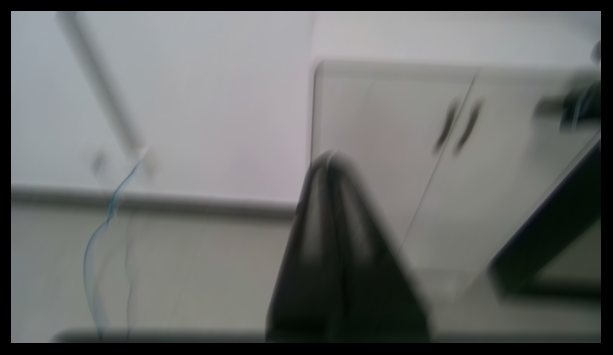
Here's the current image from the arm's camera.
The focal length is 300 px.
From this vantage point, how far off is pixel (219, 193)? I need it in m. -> 1.23
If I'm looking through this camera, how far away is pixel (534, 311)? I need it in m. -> 1.09
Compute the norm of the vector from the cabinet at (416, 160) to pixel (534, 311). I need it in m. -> 0.91
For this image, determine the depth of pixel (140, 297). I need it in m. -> 1.08
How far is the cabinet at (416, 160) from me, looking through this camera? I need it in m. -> 0.65
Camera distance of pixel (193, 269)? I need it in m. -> 1.15
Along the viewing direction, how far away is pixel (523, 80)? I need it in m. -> 0.50
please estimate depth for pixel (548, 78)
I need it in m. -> 0.50
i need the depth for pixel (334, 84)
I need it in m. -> 0.52
